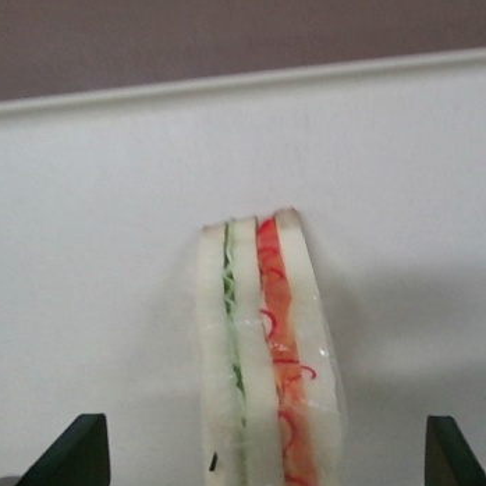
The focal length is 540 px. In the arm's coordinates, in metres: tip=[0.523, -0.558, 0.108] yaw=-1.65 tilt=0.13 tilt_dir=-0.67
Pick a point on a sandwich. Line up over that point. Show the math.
Sandwich: pixel (272, 390)
Going straight down, the gripper lands at: (271, 385)
Offset right in the image ≈ 0.000 m
Offset up in the image ≈ -0.002 m
Image right, in the arm's axes = (cos(yaw), sin(yaw)) = (cos(-1.65), sin(-1.65)) = (-0.079, -0.997)
Image up, in the arm's axes = (-sin(yaw), cos(yaw)) = (0.997, -0.079)
Move = offset right · image right + offset up · image up = 0.000 · (-0.079, -0.997) + (-0.002) · (0.997, -0.079) = (-0.002, 0.000) m
Target = tip + move = (0.523, -0.558) + (-0.002, 0.000) = (0.521, -0.558) m
Distance to move = √((-0.002)² + 0.000²) = 0.002 m
Lined up already (within 0.02 m)? 0.002 < 0.02, so yes
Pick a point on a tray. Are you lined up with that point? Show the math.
Tray: pixel (28, 229)
Going straight down, the gripper lands at: (271, 385)
Offset right in the image ≈ -0.114 m
Offset up in the image ≈ 0.058 m
Image right, in the arm's axes = (cos(yaw), sin(yaw)) = (cos(-1.65), sin(-1.65)) = (-0.079, -0.997)
Image up, in the arm's axes = (-sin(yaw), cos(yaw)) = (0.997, -0.079)
Move = offset right · image right + offset up · image up = -0.114 · (-0.079, -0.997) + 0.058 · (0.997, -0.079) = (0.067, 0.109) m
Target = tip + move = (0.523, -0.558) + (0.067, 0.109) = (0.590, -0.449) m
Distance to move = √(0.067² + 0.109²) = 0.128 m
Lined up (within 0.02 m)? 0.128 ≥ 0.02, so no
